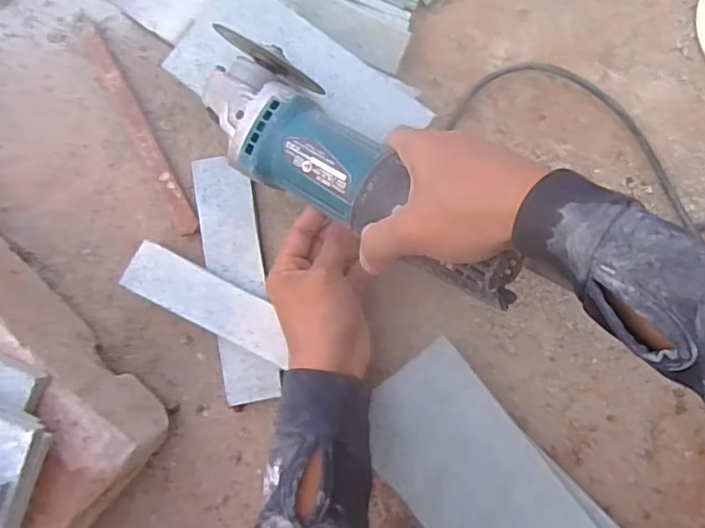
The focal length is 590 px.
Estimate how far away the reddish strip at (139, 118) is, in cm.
51.0
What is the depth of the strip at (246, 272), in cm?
48.4
